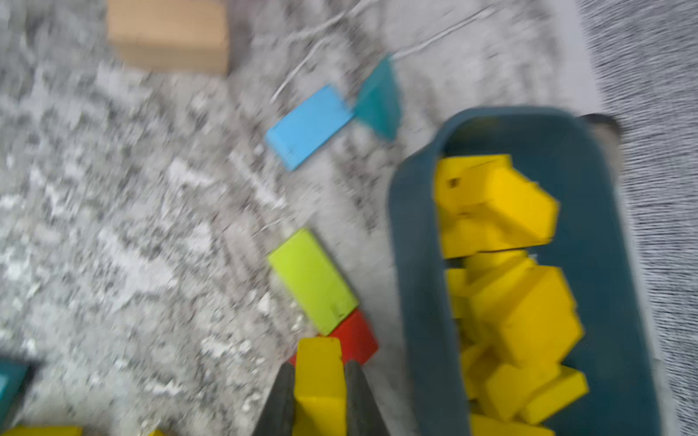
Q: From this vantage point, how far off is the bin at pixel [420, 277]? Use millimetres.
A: Depth: 185 millimetres.
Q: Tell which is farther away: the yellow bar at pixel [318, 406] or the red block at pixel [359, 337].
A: The red block is further away.
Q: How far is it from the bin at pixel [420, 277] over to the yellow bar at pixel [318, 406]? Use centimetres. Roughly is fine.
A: They're about 12 centimetres apart.
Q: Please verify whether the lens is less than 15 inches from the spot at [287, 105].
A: Yes.
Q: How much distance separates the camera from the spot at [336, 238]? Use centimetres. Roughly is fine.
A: I'd say 21 centimetres.
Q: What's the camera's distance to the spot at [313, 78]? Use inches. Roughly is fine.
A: About 9 inches from the camera.
